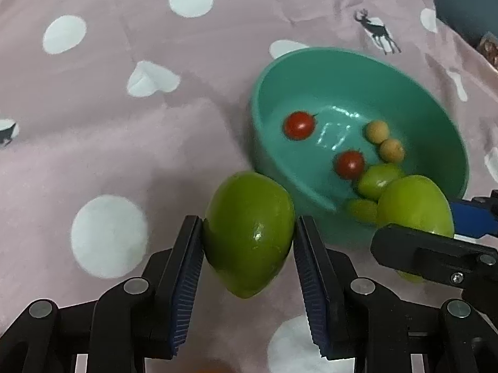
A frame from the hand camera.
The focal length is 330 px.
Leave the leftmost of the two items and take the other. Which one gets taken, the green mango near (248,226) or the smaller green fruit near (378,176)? the smaller green fruit
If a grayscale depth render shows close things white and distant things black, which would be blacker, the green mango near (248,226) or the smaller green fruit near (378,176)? the smaller green fruit
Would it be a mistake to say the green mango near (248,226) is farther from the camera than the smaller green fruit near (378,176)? yes
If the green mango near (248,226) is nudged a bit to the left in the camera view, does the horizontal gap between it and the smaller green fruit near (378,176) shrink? no
